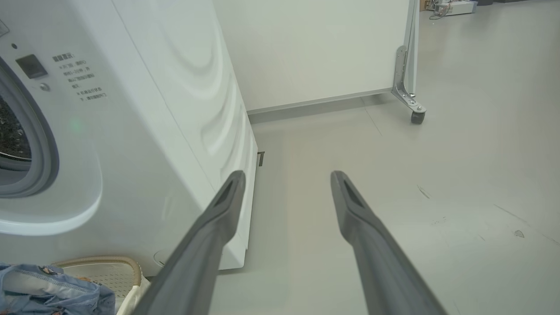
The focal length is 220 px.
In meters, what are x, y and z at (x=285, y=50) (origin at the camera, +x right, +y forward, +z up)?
(0.014, 0.775, 0.363)

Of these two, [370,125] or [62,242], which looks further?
[370,125]

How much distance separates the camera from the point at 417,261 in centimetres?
40.7

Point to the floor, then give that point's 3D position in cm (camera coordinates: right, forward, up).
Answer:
(395,153), at (34.5, 66.7, 1.1)

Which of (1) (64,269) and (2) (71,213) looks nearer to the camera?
(2) (71,213)

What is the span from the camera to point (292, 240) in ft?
1.620

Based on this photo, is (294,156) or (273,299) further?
(294,156)

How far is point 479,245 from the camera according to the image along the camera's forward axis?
0.407m

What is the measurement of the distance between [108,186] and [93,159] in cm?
3.9

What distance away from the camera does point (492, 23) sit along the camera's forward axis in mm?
1670

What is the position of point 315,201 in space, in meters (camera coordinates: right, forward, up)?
(0.092, 0.578, -0.118)

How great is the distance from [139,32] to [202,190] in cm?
20.9

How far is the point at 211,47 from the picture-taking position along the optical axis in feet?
1.567

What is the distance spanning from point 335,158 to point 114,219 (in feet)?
1.914

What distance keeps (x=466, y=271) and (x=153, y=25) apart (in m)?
0.627

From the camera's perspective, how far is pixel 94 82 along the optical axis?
0.208 m

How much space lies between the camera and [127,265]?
36.2 cm

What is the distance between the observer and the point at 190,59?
36.5cm
